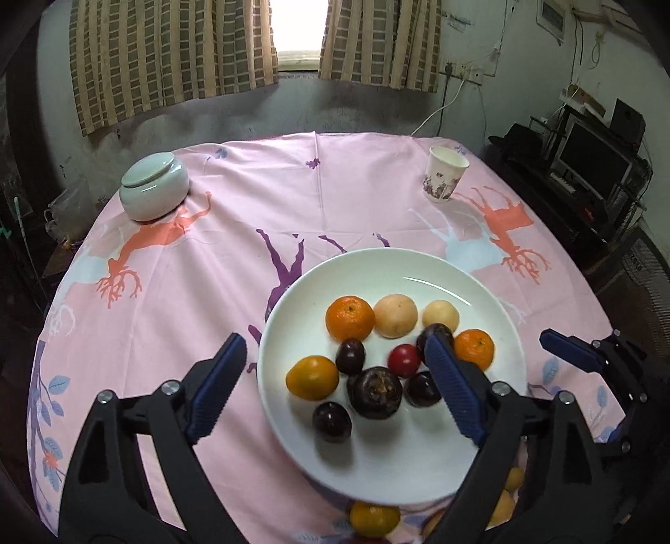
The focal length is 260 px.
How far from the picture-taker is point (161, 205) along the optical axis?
1.149 feet

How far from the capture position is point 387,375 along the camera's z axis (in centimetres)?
19.6

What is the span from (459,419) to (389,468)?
0.146m

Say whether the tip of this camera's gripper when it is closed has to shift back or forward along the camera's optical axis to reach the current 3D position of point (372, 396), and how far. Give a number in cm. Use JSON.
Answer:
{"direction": "forward", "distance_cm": 5.1}

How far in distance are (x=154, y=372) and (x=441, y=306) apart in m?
0.300

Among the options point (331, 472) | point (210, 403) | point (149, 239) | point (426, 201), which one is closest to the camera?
point (210, 403)

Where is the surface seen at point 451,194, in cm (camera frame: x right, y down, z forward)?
(21.6, -13.2, 43.2)

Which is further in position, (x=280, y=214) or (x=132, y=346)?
(x=280, y=214)

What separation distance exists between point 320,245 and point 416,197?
0.203 metres

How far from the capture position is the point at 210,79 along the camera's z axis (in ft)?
1.989

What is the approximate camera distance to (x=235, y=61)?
0.630 metres

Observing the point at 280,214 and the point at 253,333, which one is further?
the point at 280,214

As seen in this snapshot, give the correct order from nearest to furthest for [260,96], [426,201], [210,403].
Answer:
[210,403], [426,201], [260,96]

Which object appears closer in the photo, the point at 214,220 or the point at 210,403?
the point at 210,403

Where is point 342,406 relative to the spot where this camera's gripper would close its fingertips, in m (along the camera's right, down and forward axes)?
(0.006, 0.076, 0.050)

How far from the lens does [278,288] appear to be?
0.285 meters

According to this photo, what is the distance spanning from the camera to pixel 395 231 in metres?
0.362

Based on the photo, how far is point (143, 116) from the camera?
730 millimetres

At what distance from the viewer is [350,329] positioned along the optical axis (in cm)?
22.1

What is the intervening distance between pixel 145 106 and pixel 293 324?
43.53 inches

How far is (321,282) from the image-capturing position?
26.0cm

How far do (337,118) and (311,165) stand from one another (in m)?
0.657

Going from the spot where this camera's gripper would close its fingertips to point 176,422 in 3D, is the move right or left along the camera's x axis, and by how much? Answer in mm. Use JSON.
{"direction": "left", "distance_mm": 46}

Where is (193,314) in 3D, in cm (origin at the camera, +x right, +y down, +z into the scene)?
(-15.8, 5.5, 25.3)

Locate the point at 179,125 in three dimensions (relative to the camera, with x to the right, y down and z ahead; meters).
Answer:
(-0.656, -0.592, 0.821)

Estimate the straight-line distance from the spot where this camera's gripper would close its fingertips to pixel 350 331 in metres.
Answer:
0.095

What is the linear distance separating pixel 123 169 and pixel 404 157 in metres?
1.230
